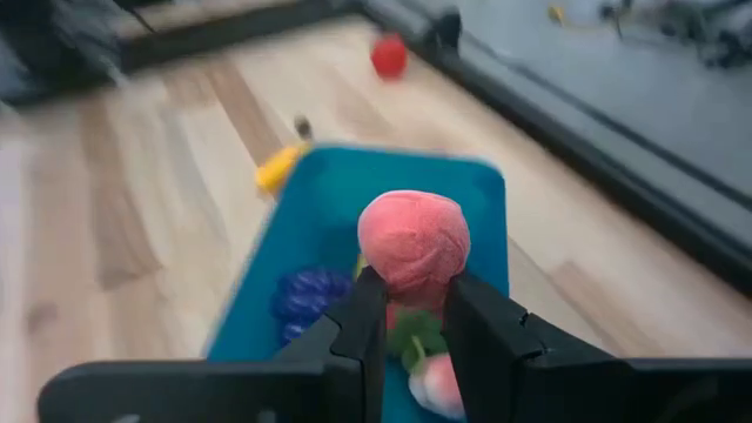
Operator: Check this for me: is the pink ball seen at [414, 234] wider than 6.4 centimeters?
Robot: No.
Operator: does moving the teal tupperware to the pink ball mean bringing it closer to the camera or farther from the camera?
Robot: Closer.
